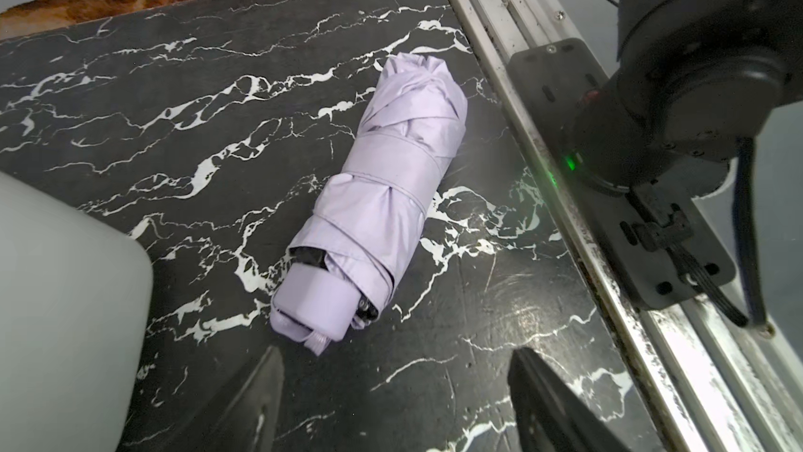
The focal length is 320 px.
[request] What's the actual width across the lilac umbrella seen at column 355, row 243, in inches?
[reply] 2.2
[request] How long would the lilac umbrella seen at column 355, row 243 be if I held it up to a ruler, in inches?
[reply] 6.4
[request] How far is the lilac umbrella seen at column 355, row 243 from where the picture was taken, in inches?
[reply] 6.0
